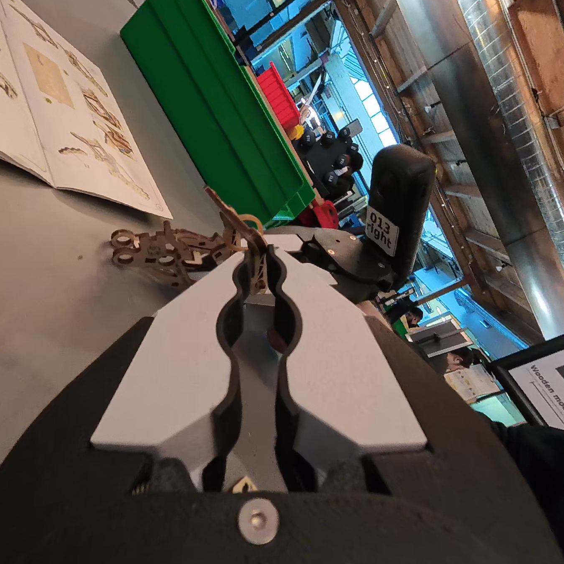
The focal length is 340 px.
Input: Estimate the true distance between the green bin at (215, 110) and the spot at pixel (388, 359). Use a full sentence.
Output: Between the green bin at (215, 110) and the spot at pixel (388, 359), the distance is 38.3 cm.
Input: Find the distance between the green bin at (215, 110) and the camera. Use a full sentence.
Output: The image puts the green bin at (215, 110) at a depth of 38.3 cm.
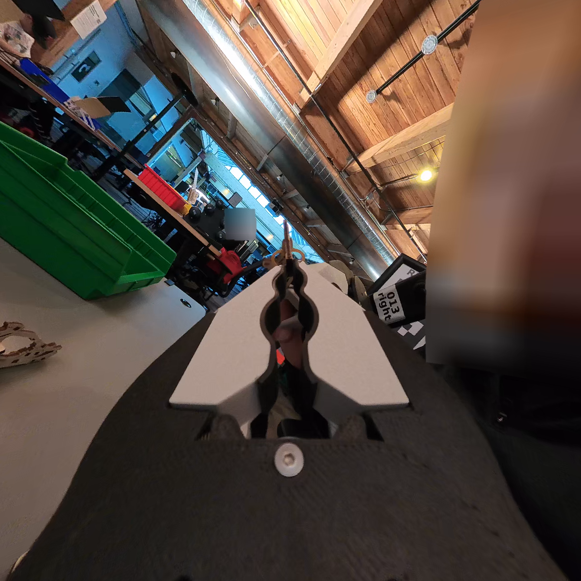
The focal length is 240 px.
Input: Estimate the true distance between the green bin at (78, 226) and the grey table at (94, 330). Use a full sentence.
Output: Between the green bin at (78, 226) and the grey table at (94, 330), the distance is 14.2 cm.
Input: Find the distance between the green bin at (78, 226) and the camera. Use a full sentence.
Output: The image puts the green bin at (78, 226) at a depth of 33.0 cm.
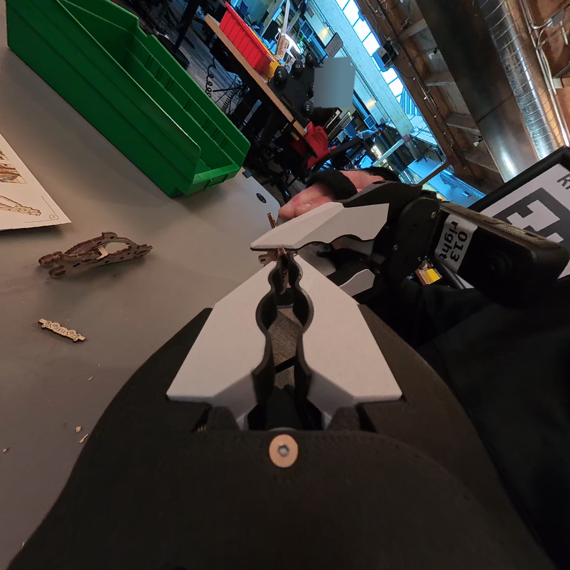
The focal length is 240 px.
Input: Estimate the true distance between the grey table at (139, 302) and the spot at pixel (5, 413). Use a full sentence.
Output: Between the grey table at (139, 302) and the spot at pixel (5, 413), the distance is 12.2 cm.
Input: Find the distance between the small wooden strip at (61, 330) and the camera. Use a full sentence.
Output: The image puts the small wooden strip at (61, 330) at a depth of 19.4 cm.
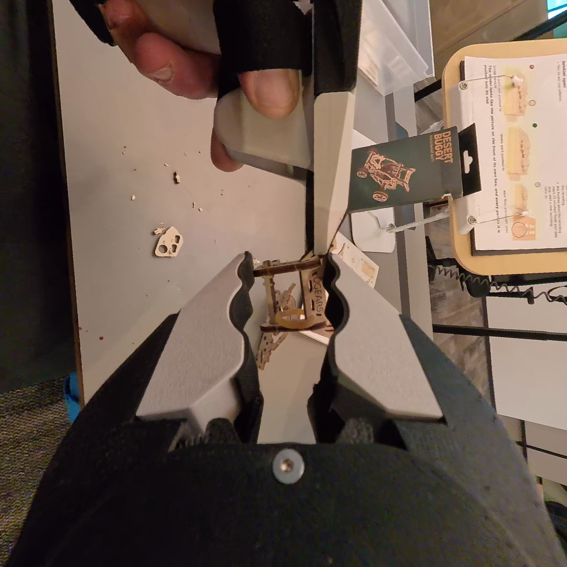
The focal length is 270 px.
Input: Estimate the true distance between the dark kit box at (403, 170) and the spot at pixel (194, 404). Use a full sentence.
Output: Between the dark kit box at (403, 170) and the spot at pixel (194, 404), the distance is 41.4 cm.
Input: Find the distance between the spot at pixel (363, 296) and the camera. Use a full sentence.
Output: The image puts the spot at pixel (363, 296) at a depth of 10.0 cm.
